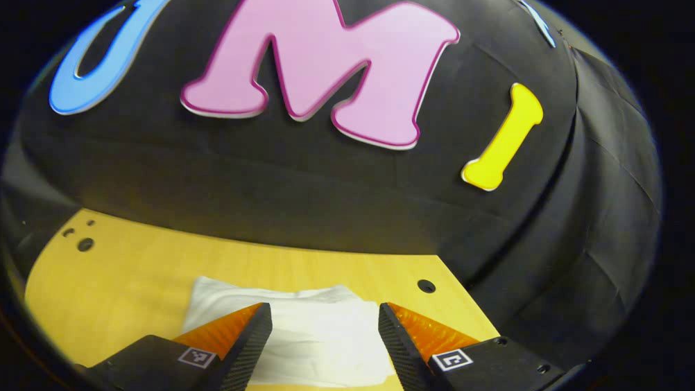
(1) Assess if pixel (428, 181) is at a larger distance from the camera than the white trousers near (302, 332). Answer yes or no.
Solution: Yes
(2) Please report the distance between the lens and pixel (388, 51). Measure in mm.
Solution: 231
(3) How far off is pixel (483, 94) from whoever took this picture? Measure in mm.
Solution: 286
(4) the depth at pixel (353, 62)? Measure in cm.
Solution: 23.5
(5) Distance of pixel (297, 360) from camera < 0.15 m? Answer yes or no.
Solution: No
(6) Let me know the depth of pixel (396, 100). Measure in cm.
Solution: 28.2
